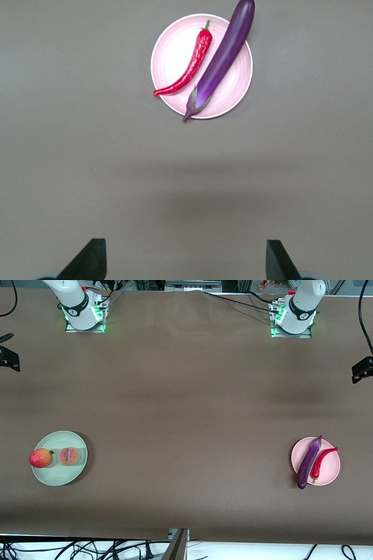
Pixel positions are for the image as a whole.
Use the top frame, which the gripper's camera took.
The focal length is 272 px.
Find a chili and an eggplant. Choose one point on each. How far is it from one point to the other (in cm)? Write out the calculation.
Chili: pixel (194, 63), depth ≈ 51.8 cm
Eggplant: pixel (223, 49), depth ≈ 48.9 cm
Difference across the image ≈ 5.7 cm
Depth difference = 51.8 − 48.9 = 2.9 cm
Distance = √(difference across the image² + depth difference²) = √(5.7² + 2.9²) = 6.4 cm
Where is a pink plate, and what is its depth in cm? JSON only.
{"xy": [174, 52], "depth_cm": 53.9}
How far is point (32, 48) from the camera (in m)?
0.550
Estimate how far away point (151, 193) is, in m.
0.579
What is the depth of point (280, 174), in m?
0.562
